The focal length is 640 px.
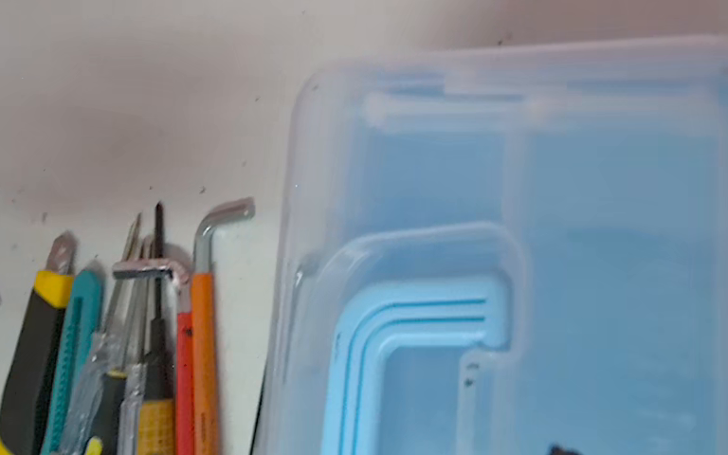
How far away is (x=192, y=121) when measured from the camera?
0.393m

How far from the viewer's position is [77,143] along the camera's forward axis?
0.441 meters

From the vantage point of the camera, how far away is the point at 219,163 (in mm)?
381

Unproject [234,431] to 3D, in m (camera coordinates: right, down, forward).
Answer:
(-0.072, 0.101, 0.366)

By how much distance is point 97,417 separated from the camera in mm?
392

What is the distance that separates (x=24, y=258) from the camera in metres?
0.457

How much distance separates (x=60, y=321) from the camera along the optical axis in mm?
421

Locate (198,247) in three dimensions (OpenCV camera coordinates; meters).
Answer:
(-0.099, 0.009, 0.382)

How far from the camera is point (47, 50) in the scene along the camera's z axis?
1.522ft

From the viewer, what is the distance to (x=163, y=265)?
0.384 metres

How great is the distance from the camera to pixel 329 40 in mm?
350

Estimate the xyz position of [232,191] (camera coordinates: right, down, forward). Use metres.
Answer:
(-0.079, -0.022, 0.375)
